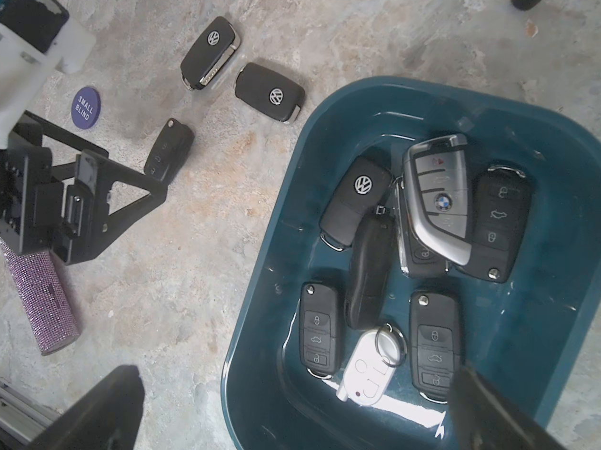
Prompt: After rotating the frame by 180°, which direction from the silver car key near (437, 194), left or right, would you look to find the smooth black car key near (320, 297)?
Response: Right.

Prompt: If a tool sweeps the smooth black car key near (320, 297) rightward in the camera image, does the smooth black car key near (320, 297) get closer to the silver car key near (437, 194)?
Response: Yes.

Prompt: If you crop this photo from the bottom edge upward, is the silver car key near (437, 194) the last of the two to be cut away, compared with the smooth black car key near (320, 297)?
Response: Yes.

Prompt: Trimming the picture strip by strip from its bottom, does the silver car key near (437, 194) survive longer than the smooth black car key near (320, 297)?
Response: Yes.

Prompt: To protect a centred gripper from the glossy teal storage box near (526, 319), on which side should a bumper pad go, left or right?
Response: Right.

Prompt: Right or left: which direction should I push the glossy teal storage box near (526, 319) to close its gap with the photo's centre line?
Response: Left.

